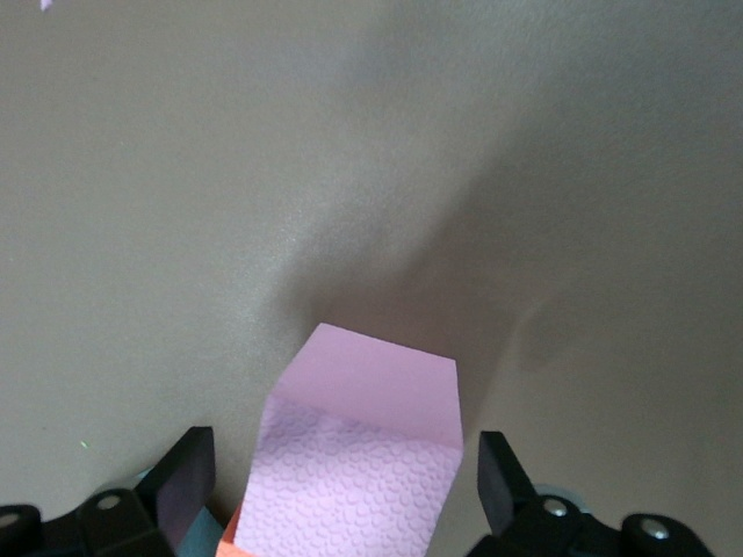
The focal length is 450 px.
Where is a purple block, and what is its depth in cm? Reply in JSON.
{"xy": [356, 458], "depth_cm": 13.3}
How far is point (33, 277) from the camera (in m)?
0.201
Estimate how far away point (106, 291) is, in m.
0.199
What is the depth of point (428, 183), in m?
0.173
